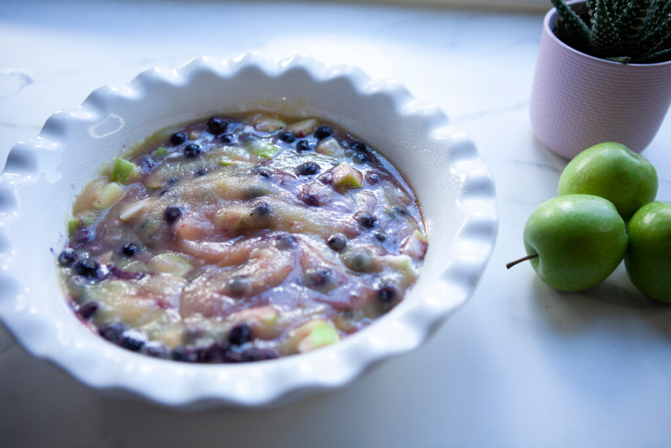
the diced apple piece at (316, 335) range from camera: 40.2 cm
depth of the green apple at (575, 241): 43.9 cm
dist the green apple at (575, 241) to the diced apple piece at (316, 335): 15.4 cm
